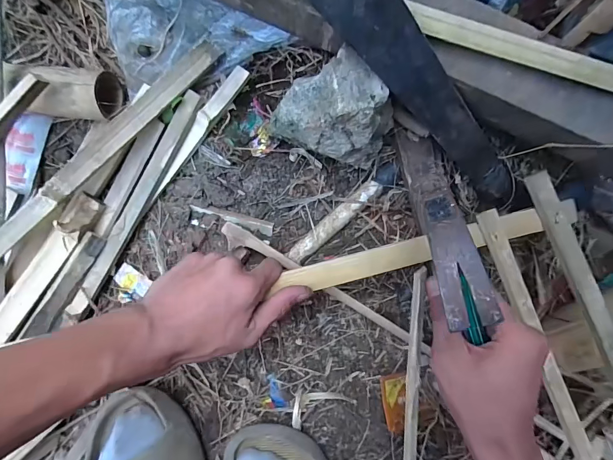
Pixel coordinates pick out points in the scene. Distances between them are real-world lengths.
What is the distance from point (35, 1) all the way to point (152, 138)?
158 mm

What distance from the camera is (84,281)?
37.1 centimetres

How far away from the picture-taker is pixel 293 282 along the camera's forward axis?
315mm

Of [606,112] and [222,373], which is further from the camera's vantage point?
[222,373]

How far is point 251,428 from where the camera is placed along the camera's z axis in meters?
0.38

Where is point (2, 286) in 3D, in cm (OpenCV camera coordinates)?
(-30.2, 5.7, 35.6)

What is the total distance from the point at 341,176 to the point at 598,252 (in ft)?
1.07

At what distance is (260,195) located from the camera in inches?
14.83

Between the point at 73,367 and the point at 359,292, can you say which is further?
the point at 359,292

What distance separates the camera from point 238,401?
1.277 ft

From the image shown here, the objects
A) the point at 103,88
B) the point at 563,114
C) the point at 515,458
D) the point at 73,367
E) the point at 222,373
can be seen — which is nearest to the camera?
the point at 73,367

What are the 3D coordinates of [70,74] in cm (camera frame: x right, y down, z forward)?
(-21.3, -14.0, 32.2)

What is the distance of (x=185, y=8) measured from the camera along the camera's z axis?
0.33 metres

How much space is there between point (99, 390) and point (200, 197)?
0.667 ft

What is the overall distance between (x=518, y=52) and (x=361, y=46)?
118mm

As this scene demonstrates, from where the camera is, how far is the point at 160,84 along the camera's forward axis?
32.8 cm

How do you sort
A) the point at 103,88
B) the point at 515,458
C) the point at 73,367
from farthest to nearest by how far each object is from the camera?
the point at 103,88
the point at 515,458
the point at 73,367

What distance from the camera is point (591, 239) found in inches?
16.70

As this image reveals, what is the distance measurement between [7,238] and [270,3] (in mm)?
316

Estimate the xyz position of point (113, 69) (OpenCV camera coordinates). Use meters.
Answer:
(-0.190, -0.158, 0.353)

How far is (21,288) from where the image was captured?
0.35 m

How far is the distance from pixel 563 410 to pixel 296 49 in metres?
0.42

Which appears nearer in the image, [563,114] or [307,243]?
[563,114]
